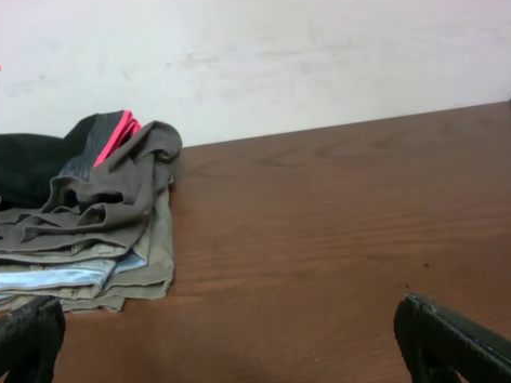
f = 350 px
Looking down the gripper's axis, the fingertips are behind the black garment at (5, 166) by 0.297 meters.
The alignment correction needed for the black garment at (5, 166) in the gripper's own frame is 0.257 meters to the left and 0.079 meters down.
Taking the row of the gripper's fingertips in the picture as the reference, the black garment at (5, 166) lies above it.
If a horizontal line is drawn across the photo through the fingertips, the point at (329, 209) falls above it.
